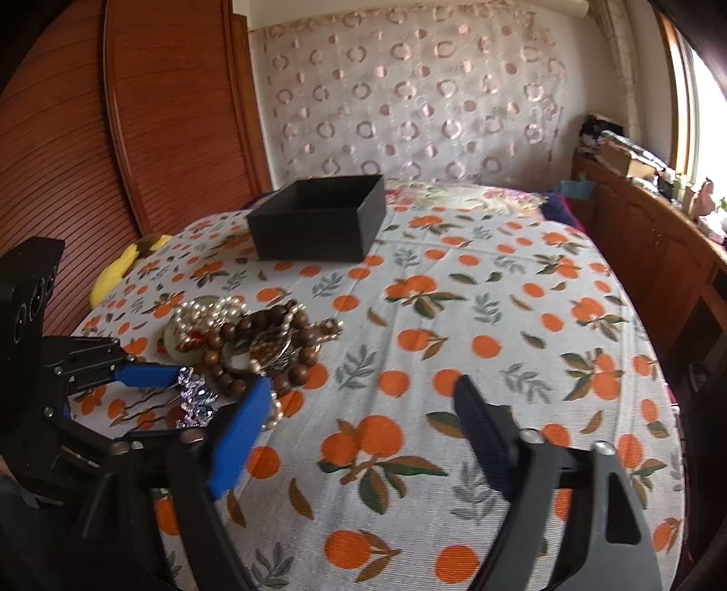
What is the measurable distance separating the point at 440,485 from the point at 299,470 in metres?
0.07

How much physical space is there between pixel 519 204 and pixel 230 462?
1334mm

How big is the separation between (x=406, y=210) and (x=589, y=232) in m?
1.74

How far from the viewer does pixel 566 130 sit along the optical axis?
1.32 m

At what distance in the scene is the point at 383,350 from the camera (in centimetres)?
18.8

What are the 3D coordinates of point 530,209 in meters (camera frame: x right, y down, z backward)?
(0.743, -0.428, -1.018)

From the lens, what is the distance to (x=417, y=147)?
182.0 centimetres

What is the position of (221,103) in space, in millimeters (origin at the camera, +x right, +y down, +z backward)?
(-659, -949, -925)

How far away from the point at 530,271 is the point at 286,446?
25.5 cm

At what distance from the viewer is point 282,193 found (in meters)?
0.33

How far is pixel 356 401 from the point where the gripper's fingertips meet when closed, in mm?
37

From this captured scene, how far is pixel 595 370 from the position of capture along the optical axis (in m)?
0.14

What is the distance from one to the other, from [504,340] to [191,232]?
20.25 inches

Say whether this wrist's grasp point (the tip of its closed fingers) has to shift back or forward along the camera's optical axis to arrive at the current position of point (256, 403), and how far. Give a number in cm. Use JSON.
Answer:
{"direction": "back", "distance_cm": 3.3}

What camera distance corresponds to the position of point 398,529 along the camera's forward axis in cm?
10.0

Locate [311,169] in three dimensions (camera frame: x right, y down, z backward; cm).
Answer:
(-42.9, -115.3, -212.9)

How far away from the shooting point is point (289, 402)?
0.16 m

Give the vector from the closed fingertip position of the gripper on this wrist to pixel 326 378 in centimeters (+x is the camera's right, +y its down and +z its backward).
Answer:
(-2.4, 0.9, -4.6)

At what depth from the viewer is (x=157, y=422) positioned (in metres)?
0.15

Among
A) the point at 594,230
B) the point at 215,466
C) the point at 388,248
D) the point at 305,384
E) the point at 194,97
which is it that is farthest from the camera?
the point at 594,230

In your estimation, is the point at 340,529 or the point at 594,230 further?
the point at 594,230

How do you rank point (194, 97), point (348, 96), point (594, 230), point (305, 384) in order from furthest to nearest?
1. point (348, 96)
2. point (594, 230)
3. point (194, 97)
4. point (305, 384)

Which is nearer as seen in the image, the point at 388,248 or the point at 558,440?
the point at 558,440

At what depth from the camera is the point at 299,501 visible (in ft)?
0.38

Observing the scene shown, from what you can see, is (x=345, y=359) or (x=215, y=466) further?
(x=345, y=359)

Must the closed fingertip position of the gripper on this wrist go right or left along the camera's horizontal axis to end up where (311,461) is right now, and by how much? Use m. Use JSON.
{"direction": "left", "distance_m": 0.029}

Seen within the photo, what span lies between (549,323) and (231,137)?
4.754ft
